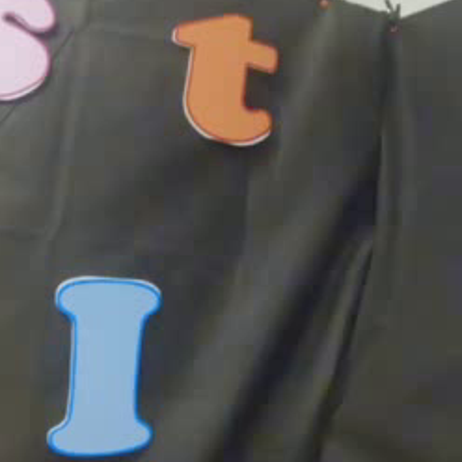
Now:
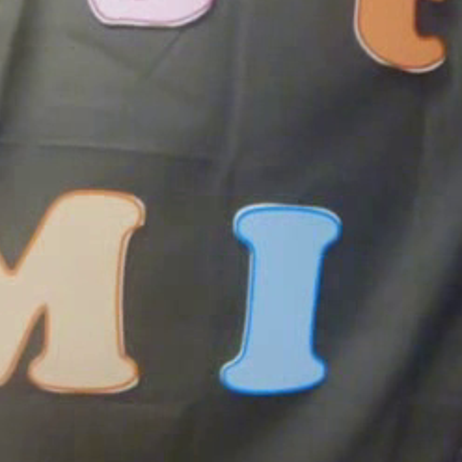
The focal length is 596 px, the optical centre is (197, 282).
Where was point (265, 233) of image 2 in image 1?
[87, 305]
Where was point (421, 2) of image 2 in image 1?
[252, 75]
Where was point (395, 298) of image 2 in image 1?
[216, 363]
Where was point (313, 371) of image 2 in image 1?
[138, 435]
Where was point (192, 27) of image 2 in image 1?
[25, 101]
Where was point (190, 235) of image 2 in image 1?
[14, 307]
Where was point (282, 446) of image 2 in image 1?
out of view
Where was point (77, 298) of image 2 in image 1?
out of view
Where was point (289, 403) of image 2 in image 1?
out of view
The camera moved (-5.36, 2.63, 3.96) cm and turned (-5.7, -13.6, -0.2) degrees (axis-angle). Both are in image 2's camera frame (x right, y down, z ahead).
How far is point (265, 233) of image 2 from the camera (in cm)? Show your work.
Match in image 1: (87, 305)
Lens distortion: too large to triangulate
Depth ≈ 85.9 cm
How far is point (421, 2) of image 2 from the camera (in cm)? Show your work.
Match in image 1: (252, 75)
Lens distortion: too large to triangulate
Depth ≈ 88.2 cm
